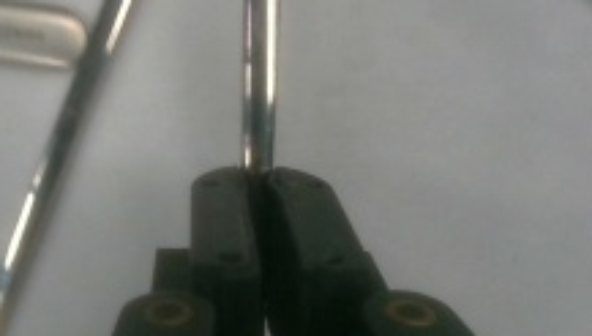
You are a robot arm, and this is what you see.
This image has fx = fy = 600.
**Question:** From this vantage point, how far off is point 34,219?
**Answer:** Its depth is about 12.3 cm.

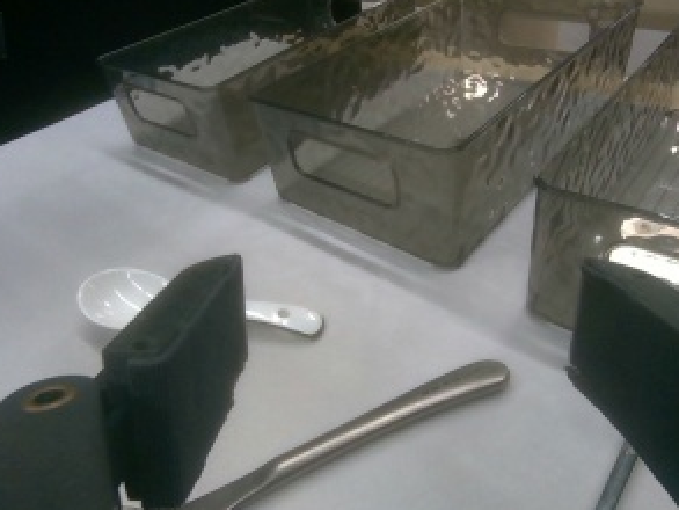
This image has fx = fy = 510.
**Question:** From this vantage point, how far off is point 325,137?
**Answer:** Its depth is about 28.4 cm.

